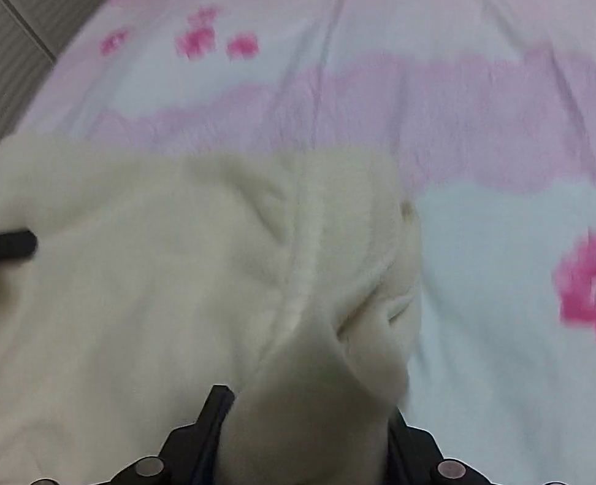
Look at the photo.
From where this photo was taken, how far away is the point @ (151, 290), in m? Its depth is about 0.181m.
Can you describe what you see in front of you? I see a cream-coloured piece of soft fabric, bunched up and folded, with part of it between the dark fingers of my gripper. It lies on a pale sheet with lilac bands and pink flowers. A grey, lined surface shows in the top left corner, and a small dark object pokes in at the left edge.
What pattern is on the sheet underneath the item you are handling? It has pink flowers and wavy-edged lilac bands on a pale background.
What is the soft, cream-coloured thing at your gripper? It is a piece of cloth with a stitched seam or hem, possibly a garment.
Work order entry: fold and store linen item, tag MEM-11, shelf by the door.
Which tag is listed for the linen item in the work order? The linen item's tag is MEM-11.
